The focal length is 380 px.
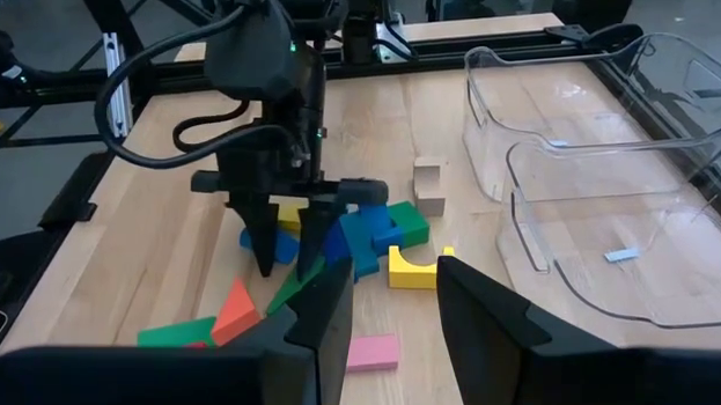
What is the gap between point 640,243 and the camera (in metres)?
0.370

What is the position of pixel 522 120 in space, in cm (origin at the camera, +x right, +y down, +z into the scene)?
(22.3, -11.2, 51.6)

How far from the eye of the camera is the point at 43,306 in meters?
0.375

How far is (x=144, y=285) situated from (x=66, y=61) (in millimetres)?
2691

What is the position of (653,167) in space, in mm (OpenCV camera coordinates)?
(343, -41, 436)

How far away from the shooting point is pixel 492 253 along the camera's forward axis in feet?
1.238

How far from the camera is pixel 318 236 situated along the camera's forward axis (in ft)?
1.126

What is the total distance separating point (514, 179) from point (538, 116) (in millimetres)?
262

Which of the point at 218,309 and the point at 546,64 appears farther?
the point at 546,64

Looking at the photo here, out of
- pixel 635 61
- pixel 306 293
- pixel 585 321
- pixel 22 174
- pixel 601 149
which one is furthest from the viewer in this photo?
pixel 22 174

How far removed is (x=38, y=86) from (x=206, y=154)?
61.1cm

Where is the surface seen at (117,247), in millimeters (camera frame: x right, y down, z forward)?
(-273, 50, 420)

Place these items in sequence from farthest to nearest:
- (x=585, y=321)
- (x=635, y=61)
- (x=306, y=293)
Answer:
(x=635, y=61), (x=585, y=321), (x=306, y=293)

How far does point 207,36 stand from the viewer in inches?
10.03

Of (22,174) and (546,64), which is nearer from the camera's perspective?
(546,64)

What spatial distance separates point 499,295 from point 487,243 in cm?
32.5

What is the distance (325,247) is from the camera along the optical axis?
38.6 cm

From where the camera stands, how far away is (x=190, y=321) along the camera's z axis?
0.355 m

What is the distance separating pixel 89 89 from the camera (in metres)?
0.640

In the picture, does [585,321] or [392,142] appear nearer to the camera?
[585,321]

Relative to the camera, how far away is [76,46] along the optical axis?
2.463 meters

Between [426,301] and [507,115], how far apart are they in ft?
1.027

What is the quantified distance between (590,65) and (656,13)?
255.5cm
